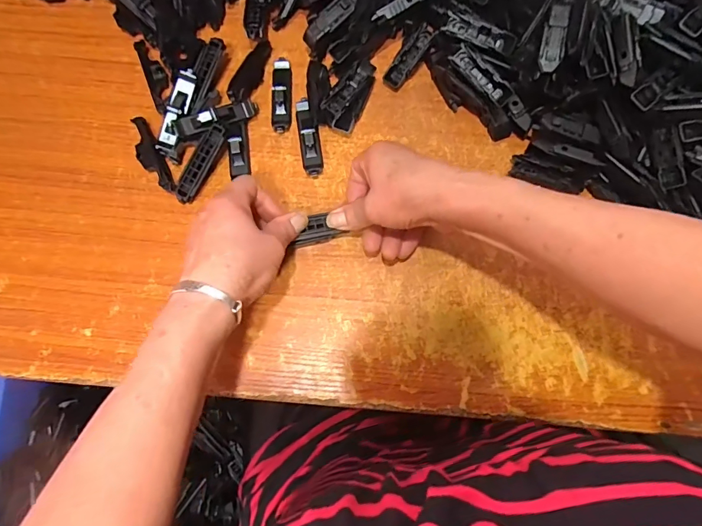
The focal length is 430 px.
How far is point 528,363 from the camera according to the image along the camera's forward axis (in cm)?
36.8

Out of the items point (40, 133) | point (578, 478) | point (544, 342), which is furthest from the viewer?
point (40, 133)

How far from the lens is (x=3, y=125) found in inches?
16.26

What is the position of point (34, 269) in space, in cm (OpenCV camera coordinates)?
(-28.2, 0.5, 38.2)

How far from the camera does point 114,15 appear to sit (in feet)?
1.420

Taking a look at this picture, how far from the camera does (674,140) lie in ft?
1.233

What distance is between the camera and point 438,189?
0.294 metres

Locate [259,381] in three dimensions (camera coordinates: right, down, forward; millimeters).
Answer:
(-77, 100, 364)

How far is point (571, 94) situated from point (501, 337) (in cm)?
22.2

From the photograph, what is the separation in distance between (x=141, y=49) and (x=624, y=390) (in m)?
0.552

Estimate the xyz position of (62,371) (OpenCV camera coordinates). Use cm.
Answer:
(-24.5, 9.2, 36.5)

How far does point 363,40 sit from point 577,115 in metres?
0.214

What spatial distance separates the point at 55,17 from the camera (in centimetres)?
44.4

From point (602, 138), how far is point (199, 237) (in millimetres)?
354

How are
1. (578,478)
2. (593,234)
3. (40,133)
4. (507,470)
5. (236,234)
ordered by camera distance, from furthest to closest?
(40,133), (236,234), (593,234), (507,470), (578,478)

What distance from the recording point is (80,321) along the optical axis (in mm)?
376

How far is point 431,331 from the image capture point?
14.81 inches

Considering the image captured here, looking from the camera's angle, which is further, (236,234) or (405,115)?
(405,115)

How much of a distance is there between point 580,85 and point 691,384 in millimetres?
277

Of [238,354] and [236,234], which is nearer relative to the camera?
[236,234]

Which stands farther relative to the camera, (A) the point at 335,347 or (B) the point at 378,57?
(B) the point at 378,57

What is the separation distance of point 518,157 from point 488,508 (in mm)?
310

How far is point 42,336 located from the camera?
37.4 cm
